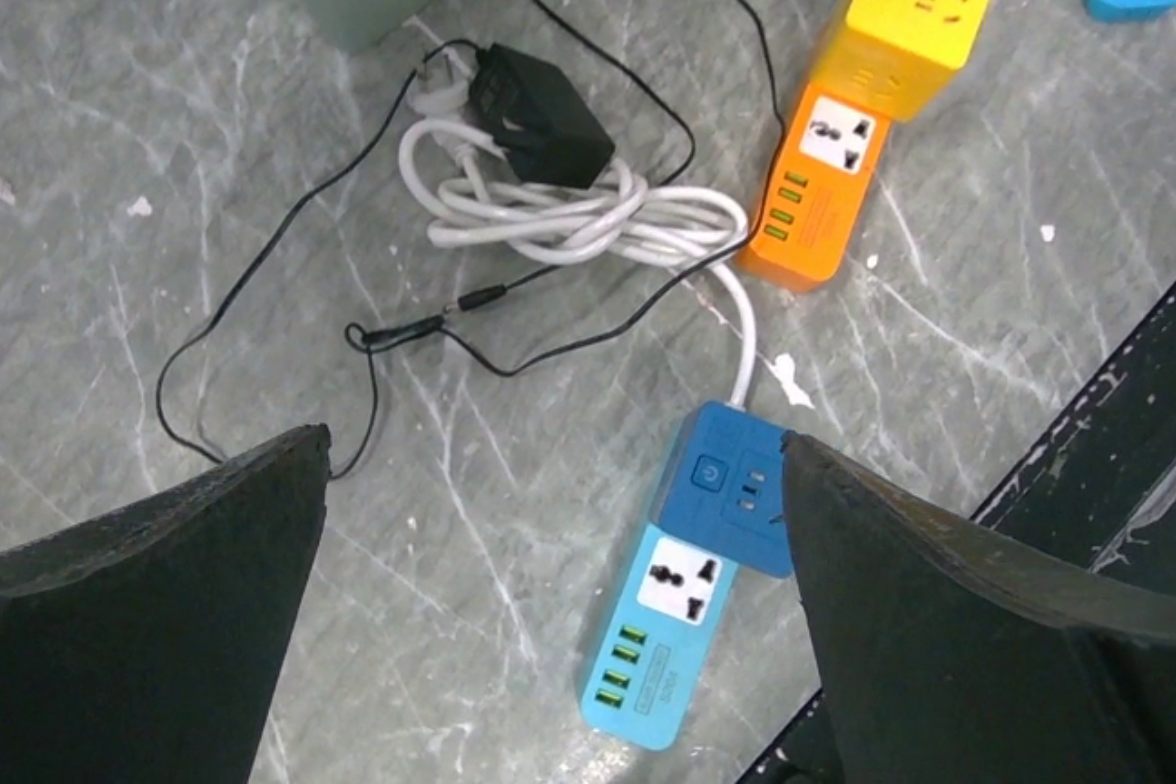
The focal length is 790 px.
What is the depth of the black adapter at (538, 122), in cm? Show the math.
Actual size ≈ 8.8 cm
Opposite edges: (483, 49), (587, 187)
Size in pixels = sqrt((587 - 483)^2 + (187 - 49)^2) = 173 px
Depth = focal length * actual size / size in pixels = 790 * 8.8 / 173 = 40.2 cm
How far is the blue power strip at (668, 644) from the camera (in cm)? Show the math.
Actual size ≈ 5.0 cm
Opposite edges: (608, 620), (704, 658)
Size in pixels = sqrt((704 - 608)^2 + (658 - 620)^2) = 103 px
Depth = focal length * actual size / size in pixels = 790 * 5.0 / 103 = 38.3 cm
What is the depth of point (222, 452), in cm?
40.3
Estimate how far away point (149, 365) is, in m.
0.406
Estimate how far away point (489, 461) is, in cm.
41.1
